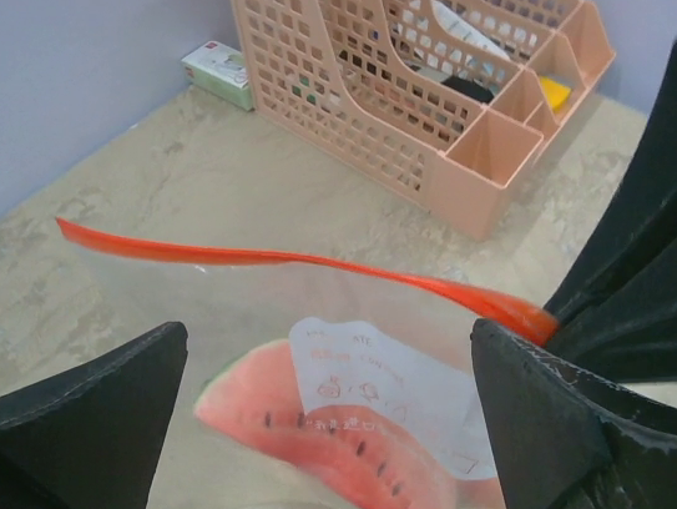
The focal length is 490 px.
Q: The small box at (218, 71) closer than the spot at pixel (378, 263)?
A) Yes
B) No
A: B)
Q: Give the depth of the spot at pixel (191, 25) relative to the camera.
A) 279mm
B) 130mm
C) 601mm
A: C)
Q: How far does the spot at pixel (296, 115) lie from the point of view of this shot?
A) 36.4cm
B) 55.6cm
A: B)
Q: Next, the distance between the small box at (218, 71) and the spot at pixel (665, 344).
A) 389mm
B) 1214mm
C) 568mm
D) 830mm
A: C)
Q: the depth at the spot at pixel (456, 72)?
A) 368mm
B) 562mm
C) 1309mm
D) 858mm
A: B)
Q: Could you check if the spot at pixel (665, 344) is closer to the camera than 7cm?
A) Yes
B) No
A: B)
